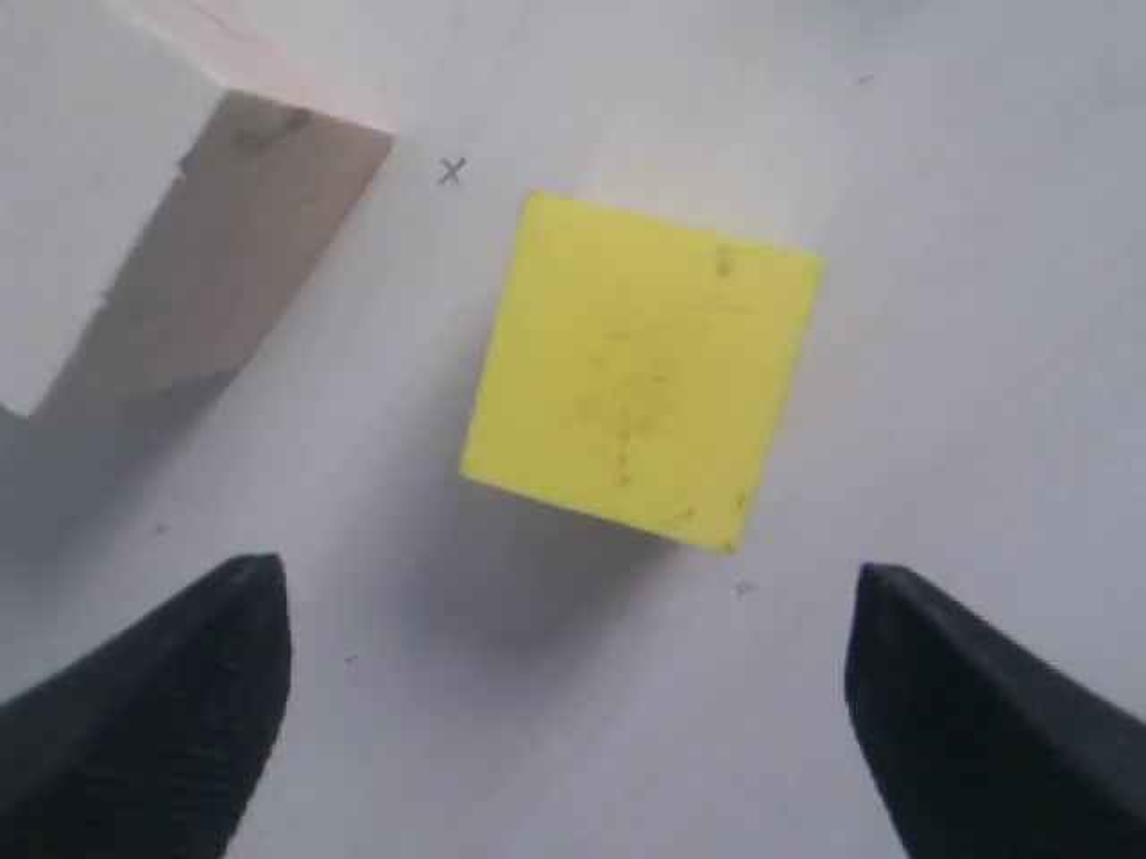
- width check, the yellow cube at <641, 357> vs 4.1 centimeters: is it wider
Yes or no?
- yes
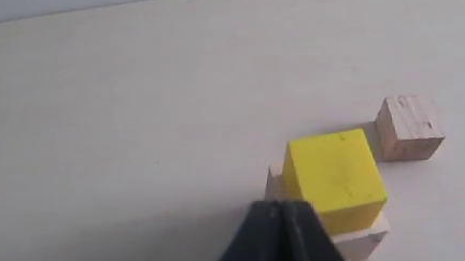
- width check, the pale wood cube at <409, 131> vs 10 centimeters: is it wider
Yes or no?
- no
